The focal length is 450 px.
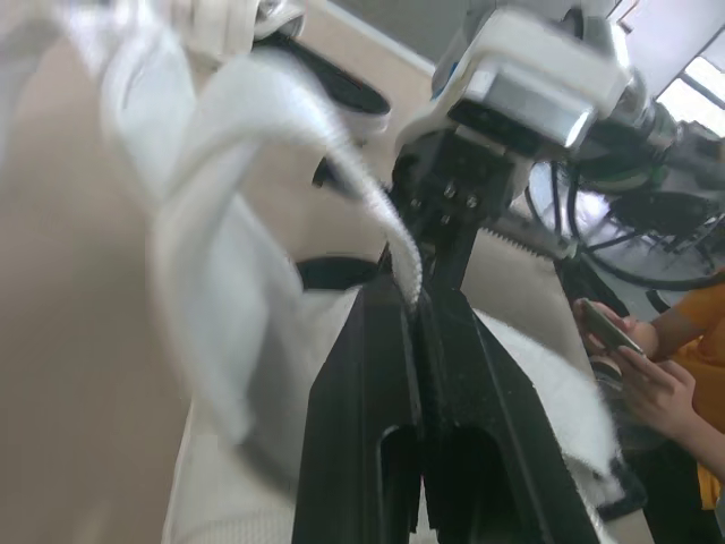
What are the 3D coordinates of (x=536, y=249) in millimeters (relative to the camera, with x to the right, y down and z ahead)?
(75, -8, 197)

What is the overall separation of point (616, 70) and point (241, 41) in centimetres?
28.6

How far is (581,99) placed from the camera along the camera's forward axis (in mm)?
139

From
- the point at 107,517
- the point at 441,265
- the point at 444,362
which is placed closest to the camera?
the point at 444,362

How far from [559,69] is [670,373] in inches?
28.77

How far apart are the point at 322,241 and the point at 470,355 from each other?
0.194 m

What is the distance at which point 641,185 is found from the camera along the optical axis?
0.983 feet

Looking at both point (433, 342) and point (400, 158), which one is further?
point (400, 158)

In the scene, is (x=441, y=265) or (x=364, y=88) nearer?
(x=441, y=265)

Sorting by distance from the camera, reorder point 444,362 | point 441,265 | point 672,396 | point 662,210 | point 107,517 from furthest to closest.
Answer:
point 672,396 → point 662,210 → point 441,265 → point 107,517 → point 444,362

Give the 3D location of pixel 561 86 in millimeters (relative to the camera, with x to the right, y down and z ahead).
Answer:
(61, -56, 138)

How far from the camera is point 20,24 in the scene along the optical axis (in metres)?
0.094

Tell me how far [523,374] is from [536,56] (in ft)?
0.368

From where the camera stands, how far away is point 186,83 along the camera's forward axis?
0.109m

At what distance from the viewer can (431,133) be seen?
7.49 inches

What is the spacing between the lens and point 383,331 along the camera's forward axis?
6.8 centimetres

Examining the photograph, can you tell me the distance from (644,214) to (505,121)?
0.232 metres

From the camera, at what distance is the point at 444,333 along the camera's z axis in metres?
0.068

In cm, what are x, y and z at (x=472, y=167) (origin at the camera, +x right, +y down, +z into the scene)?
(4.3, -4.1, 18.2)

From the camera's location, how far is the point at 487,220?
0.604ft

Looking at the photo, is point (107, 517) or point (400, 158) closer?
point (107, 517)

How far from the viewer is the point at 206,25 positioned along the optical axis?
1.087 ft
